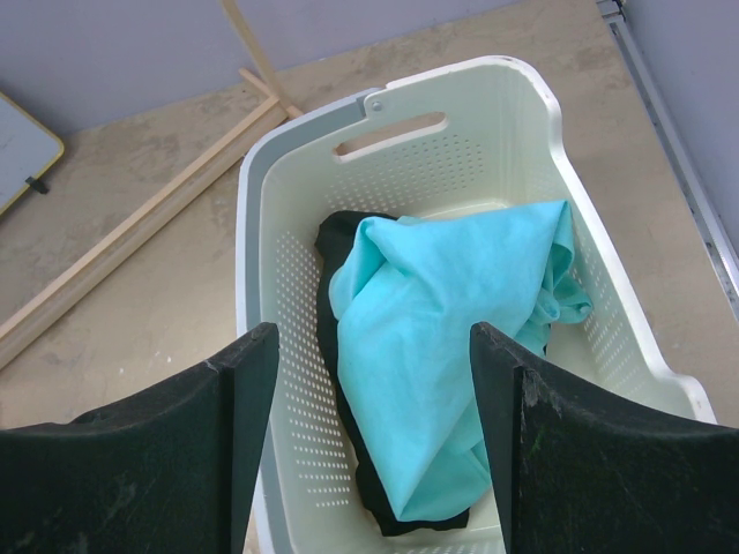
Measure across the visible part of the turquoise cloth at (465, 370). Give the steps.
True size ≈ 23.9 cm
Endpoints: (453, 220), (477, 499)
Size in the image = √((477 - 453)² + (499 - 220)²) = 280 px
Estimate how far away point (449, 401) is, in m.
0.332
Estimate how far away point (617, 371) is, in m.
0.350
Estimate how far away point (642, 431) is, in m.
0.060
